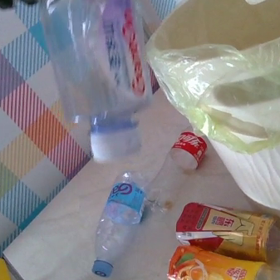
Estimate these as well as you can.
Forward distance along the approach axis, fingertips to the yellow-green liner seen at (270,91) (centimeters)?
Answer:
20.0
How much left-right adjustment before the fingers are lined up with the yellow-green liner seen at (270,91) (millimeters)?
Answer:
85 right
